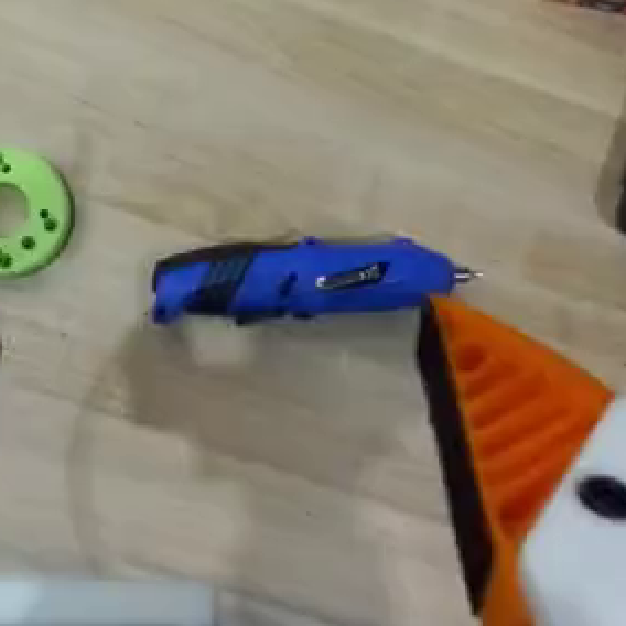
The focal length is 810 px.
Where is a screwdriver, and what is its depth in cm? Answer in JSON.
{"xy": [303, 278], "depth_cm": 52.2}
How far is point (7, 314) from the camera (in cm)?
55.1
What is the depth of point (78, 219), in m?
0.558
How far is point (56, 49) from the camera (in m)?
0.565
